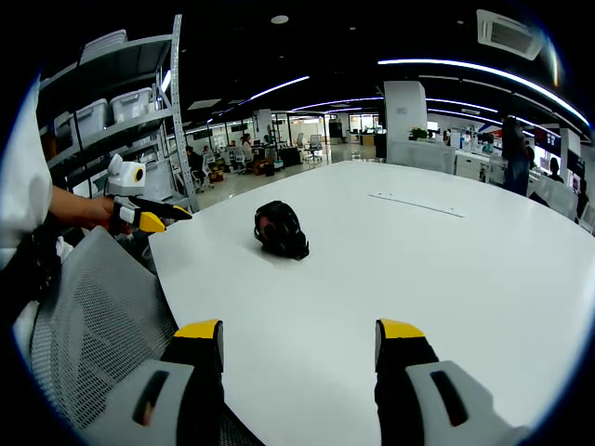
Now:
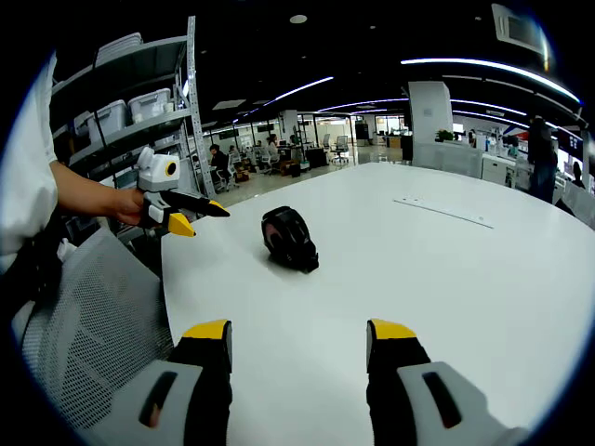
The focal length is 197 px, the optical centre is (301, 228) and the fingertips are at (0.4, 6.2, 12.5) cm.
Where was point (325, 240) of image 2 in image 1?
[311, 233]
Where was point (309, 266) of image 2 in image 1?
[301, 253]
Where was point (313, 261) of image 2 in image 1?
[304, 249]
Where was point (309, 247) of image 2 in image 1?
[300, 237]
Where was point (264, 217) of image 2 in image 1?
[258, 211]
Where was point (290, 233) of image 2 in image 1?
[283, 224]
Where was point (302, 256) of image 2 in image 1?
[294, 245]
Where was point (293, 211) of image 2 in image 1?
[284, 205]
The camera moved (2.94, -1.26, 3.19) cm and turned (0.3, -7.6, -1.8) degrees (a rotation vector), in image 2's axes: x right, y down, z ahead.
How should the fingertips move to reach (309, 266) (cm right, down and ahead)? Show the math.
Same point in image 1: (301, 253)
Lens distortion: small
With the camera's turn undone = (301, 253) rotated by (-0.3, 7.6, 1.8) degrees = (326, 255)
Shift in x = 326 - 309 = 17 px
Pixels from centre = 326 - 301 = 25 px
Depth = (focal length * move right - pixels from centre * move ahead) / shift = (197 * 2.94 - 25 * 3.19) / 17 = (579.18 - 79.75) / 17 = 499.43 / 17 = 29.4 cm
Right of the camera = (x - centre x) * depth / focal length = (309 - 301) * 29.4 / 197 = 1.2 cm
Down from the camera = (y - centre y) * depth / focal length = (266 - 228) * 29.4 / 197 = 5.7 cm
Offset = (right, down, depth) - fingertips = (1.2, 5.7, 29.4) - (0.4, 6.2, 12.5) = (0.8, -0.5, 16.9) cm
If I closed now, would that point be between the fingertips? no
